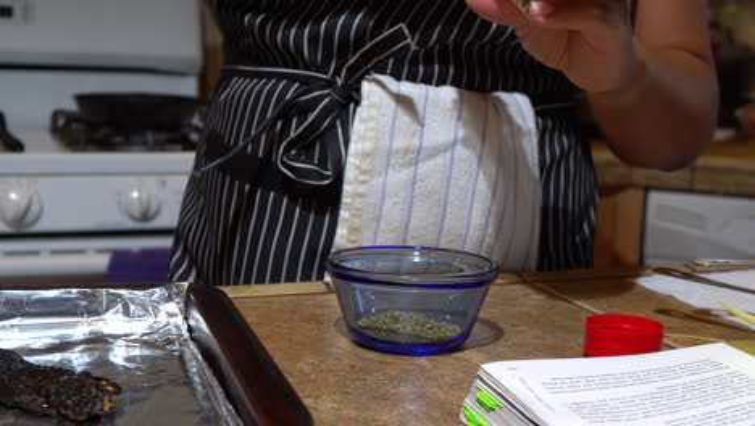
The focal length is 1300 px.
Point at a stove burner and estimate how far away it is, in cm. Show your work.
Position in the image: (118, 137)
Endpoints: (50, 129), (196, 142)
Span in the image = √((196 - 50)² + (142 - 129)²) = 147 px
Actual span ≈ 19.8 cm
Depth = focal length × actual span / span in the image = 1300 × 19.8 / 147 = 175.1 cm
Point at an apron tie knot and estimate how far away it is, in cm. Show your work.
Position in the image: (317, 110)
Endpoints: (196, 173), (405, 28)
Span in the image = √((405 - 196)² + (173 - 28)²) = 254 px
Actual span ≈ 22.9 cm
Depth = focal length × actual span / span in the image = 1300 × 22.9 / 254 = 117.2 cm
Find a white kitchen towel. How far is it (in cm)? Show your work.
Position in the image: (442, 171)
Endpoints: (349, 146), (539, 199)
Span in the image = √((539 - 349)² + (199 - 146)²) = 197 px
Actual span ≈ 17.6 cm
Depth = focal length × actual span / span in the image = 1300 × 17.6 / 197 = 116.1 cm
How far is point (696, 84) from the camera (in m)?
1.182
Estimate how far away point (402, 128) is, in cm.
114.8
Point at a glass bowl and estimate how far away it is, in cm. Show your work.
Position in the image: (410, 296)
Endpoints: (336, 292), (484, 297)
Span in the image = √((484 - 336)² + (297 - 292)²) = 148 px
Actual span ≈ 10.9 cm
Depth = focal length × actual span / span in the image = 1300 × 10.9 / 148 = 95.7 cm
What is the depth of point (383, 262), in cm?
102.5
